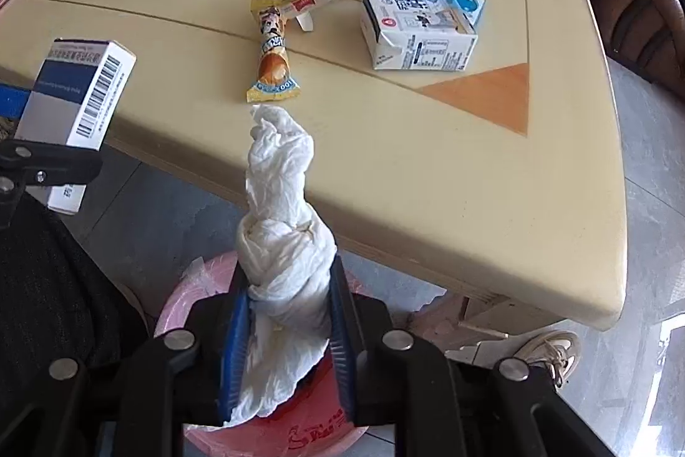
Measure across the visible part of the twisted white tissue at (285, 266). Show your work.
Real size ≈ 2.5 cm
Edge pixels: (241, 264), (329, 269)
Apparent size = √((329 − 241)² + (269 − 264)²) = 88 px
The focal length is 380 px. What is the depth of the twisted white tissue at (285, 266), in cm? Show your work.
Distance from the camera = focal length × real size / apparent size = 380 × 2.5 / 88 = 10.8 cm
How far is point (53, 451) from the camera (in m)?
0.04
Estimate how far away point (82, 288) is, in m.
0.34
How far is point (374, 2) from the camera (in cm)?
28.4
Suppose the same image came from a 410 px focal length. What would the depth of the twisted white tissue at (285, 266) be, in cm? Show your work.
Distance from the camera = focal length × real size / apparent size = 410 × 2.5 / 88 = 11.6 cm
